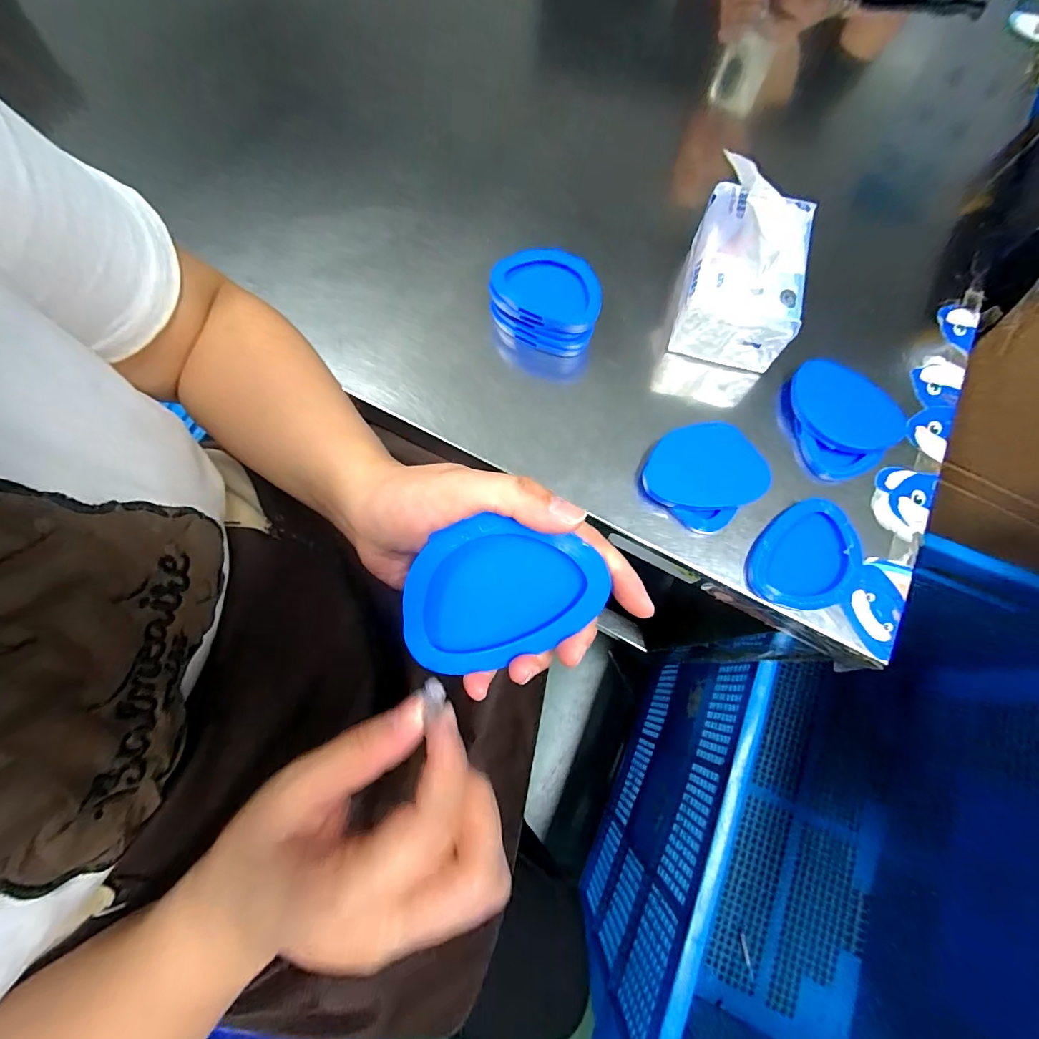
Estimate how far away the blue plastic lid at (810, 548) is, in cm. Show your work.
Edge pixels: (745, 559), (863, 559)
Real span: about 9.1 cm
Span in the image = 863 - 745 = 118 px
Focal length: about 450 px
Distance from the camera = focal length * real span / span in the image = 450 * 9.1 / 118 = 34.7 cm
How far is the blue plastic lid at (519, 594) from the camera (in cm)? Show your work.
Edge pixels: (402, 594), (610, 594)
Real span: about 9.5 cm
Span in the image = 610 - 402 = 208 px
Distance from the camera = focal length * real span / span in the image = 450 * 9.5 / 208 = 20.6 cm
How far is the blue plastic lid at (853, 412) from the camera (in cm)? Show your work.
Edge pixels: (794, 372), (893, 447)
Real span: about 10.4 cm
Span in the image = sqrt((893 - 794)^2 + (447 - 372)^2) = 124 px
Distance from the camera = focal length * real span / span in the image = 450 * 10.4 / 124 = 37.7 cm
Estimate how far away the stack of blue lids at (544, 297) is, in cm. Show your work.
Edge pixels: (490, 303), (601, 303)
Real span: about 10.1 cm
Span in the image = 601 - 490 = 111 px
Distance from the camera = focal length * real span / span in the image = 450 * 10.1 / 111 = 40.9 cm
